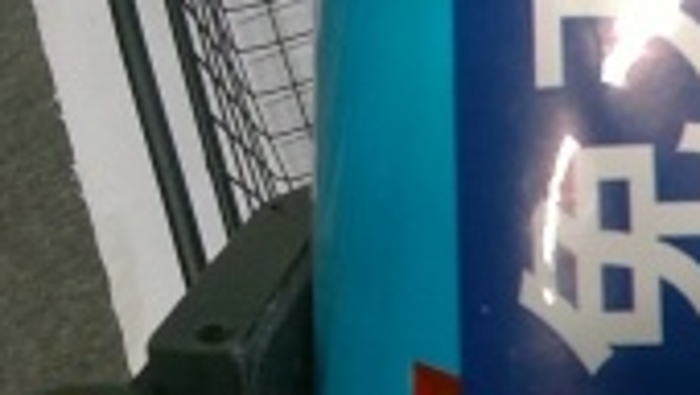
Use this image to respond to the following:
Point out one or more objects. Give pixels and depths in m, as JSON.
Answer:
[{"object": "blue box", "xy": [685, 113], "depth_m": 0.057}]

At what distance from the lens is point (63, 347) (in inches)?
34.36

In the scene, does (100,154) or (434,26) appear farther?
(100,154)

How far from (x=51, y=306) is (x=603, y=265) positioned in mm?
877

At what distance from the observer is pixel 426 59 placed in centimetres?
6.4

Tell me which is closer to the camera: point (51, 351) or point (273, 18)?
point (273, 18)

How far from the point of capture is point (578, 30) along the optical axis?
0.195 ft

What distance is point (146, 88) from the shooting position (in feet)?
0.459

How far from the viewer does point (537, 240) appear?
6.0 centimetres

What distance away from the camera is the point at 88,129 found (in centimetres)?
27.3

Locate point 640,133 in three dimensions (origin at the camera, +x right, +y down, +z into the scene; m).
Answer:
(0.019, -0.004, 0.058)

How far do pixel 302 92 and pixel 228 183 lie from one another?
9.4cm

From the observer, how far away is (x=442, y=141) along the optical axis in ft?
0.208

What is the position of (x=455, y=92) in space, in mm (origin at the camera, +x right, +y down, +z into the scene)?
(8, -7, 63)

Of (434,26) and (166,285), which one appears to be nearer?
(434,26)

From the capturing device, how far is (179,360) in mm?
73
